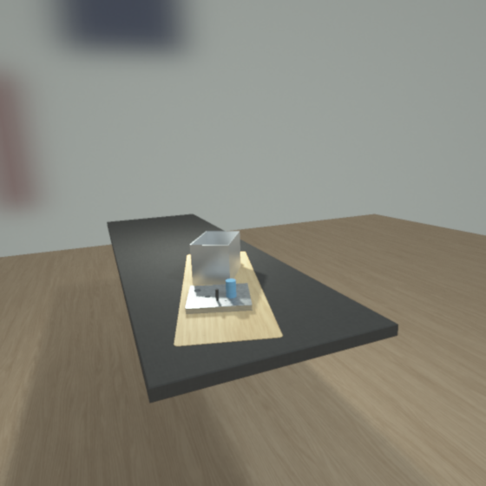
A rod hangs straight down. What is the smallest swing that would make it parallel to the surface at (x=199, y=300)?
about 90°
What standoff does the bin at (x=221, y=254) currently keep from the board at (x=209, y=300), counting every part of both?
about 0.030m
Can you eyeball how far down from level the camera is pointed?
about 14°
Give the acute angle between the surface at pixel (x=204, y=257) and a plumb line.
about 0°
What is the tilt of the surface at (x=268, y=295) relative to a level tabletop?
about 1°
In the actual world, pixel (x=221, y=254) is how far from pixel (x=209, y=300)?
about 0.165m
